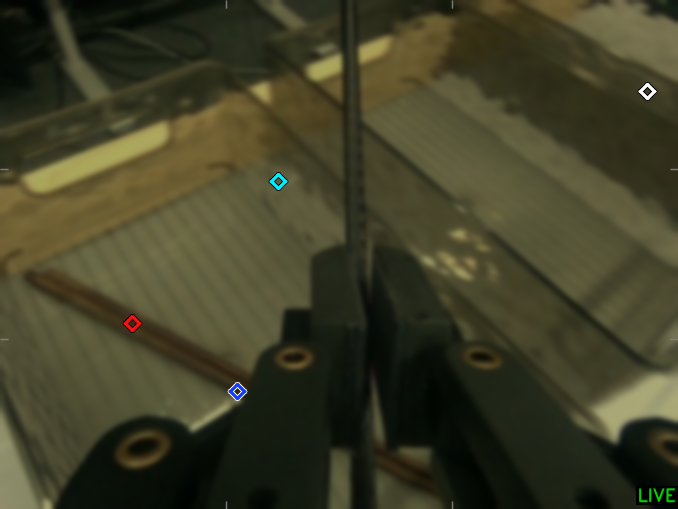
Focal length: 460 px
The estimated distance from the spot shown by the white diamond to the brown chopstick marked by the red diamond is 0.336 meters.
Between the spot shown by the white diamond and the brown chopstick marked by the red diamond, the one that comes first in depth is the brown chopstick marked by the red diamond.
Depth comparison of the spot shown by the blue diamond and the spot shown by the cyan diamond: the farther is the spot shown by the cyan diamond.
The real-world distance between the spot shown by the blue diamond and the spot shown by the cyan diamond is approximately 0.118 meters.
